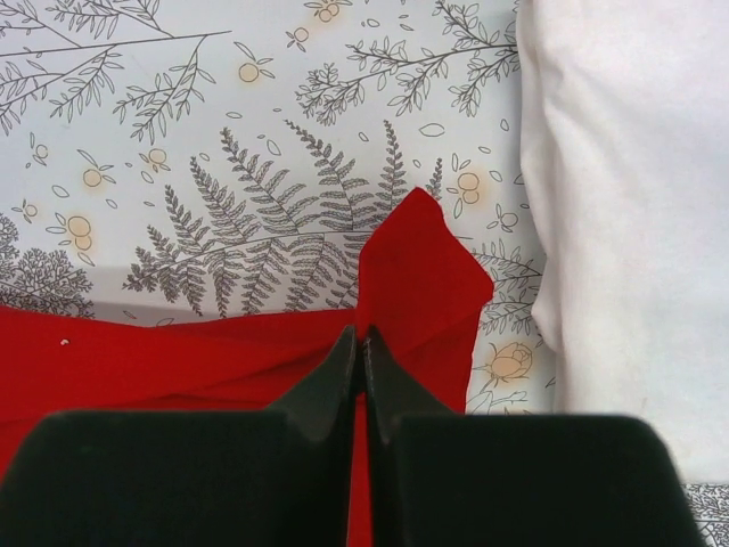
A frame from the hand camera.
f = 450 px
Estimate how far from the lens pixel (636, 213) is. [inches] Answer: That's 5.8 inches.
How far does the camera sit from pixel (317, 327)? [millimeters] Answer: 204 millimeters, roughly.
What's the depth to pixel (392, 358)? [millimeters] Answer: I'd say 113 millimeters.
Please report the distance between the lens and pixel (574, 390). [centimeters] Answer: About 16.7 centimeters.
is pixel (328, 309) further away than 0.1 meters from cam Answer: yes
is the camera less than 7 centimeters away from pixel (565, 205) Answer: no
